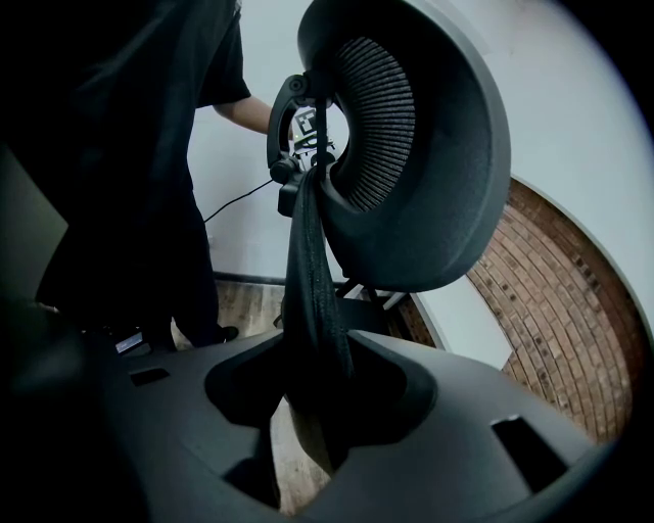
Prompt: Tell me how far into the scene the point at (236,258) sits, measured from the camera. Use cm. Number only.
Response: 100.0

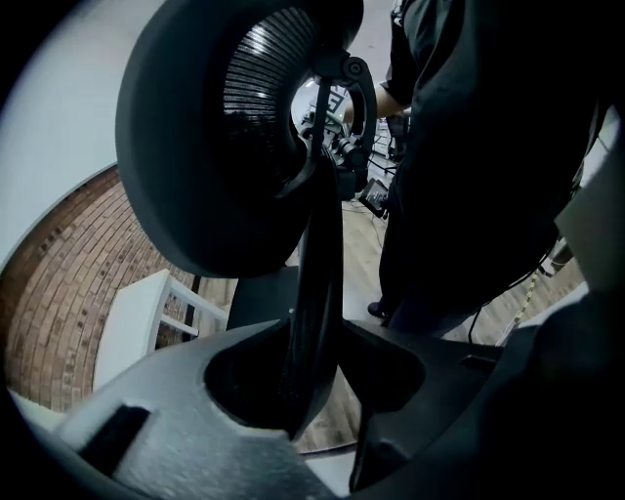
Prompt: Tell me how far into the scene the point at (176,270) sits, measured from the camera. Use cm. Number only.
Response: 117.0

